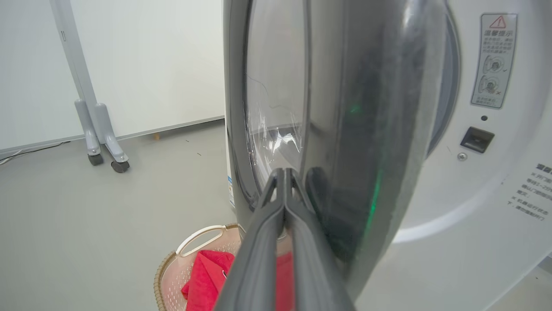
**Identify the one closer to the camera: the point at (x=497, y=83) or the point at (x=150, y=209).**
the point at (x=497, y=83)

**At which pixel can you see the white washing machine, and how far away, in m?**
(x=474, y=194), 0.210 m

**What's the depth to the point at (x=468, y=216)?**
0.218 m

